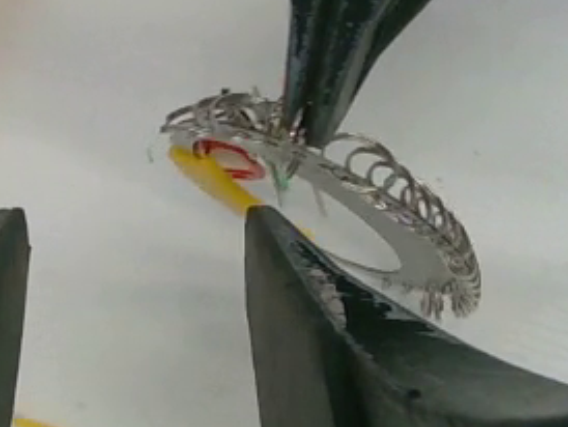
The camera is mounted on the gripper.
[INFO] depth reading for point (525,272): 13.8 inches.
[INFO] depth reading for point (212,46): 16.5 inches.
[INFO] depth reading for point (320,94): 8.1 inches.
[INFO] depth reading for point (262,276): 5.1 inches.
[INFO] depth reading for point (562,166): 14.4 inches.
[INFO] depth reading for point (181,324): 14.2 inches.
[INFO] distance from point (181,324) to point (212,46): 5.8 inches.
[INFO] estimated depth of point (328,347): 3.5 inches.
